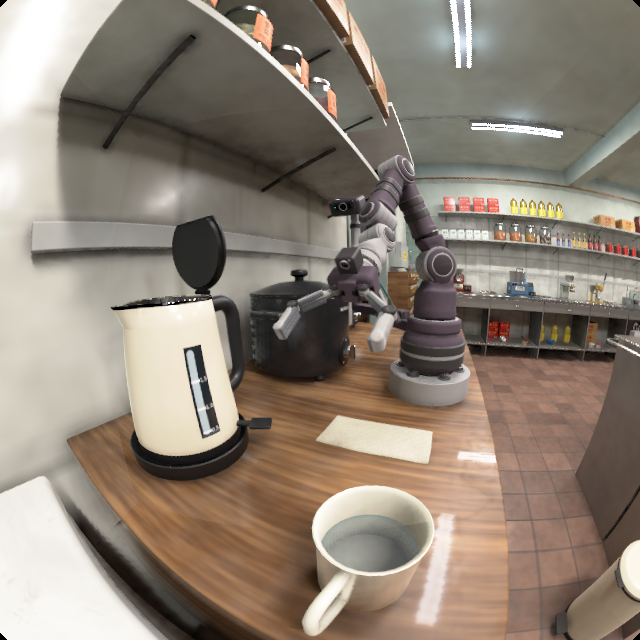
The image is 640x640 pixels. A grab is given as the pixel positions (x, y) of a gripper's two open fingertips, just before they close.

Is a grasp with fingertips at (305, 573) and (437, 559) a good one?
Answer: Yes

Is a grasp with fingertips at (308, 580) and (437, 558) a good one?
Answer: Yes

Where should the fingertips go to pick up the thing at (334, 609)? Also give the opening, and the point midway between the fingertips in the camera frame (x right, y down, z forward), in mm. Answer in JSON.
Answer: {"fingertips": [[304, 562], [433, 555]], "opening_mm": 90, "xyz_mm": [34, 164, 127]}

